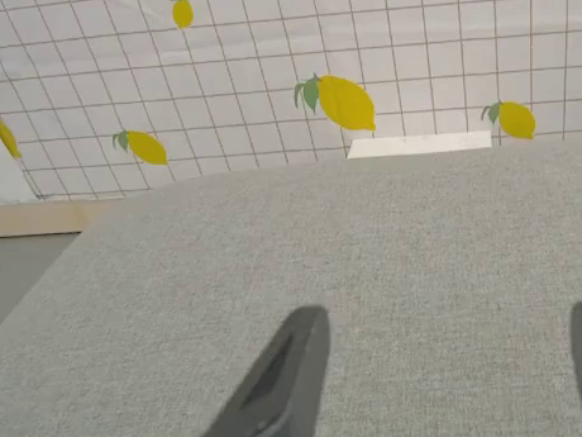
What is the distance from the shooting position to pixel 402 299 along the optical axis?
297mm

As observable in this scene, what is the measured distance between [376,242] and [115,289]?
0.156 metres

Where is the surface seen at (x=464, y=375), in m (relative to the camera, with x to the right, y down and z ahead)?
(0.072, 0.065, 0.246)

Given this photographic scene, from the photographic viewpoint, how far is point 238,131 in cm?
102.7

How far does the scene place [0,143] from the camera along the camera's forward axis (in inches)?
44.83

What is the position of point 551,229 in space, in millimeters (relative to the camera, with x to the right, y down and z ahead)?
(140, 4, 316)

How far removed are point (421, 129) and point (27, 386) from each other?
73.7 centimetres

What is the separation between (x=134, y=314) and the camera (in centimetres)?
35.6

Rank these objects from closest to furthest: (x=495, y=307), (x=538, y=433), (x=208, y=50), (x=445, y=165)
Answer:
1. (x=538, y=433)
2. (x=495, y=307)
3. (x=445, y=165)
4. (x=208, y=50)

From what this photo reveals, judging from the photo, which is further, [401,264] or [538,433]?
[401,264]

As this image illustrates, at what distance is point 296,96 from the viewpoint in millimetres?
972

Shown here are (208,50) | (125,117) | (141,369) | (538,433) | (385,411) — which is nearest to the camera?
(538,433)

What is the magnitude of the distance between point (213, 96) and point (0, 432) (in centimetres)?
74.8

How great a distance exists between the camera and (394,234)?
1.147ft

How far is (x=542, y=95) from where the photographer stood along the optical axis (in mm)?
878

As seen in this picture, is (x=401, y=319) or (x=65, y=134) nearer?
(x=401, y=319)

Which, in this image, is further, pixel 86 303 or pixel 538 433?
pixel 86 303

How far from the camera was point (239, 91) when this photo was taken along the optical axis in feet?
3.245

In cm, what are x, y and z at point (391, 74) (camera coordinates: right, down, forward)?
(14.8, -21.3, 91.6)

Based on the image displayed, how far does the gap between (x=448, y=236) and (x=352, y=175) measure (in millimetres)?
122

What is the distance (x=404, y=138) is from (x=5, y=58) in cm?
60.8

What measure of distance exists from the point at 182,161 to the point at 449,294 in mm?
835

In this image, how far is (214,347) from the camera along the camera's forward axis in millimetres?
310
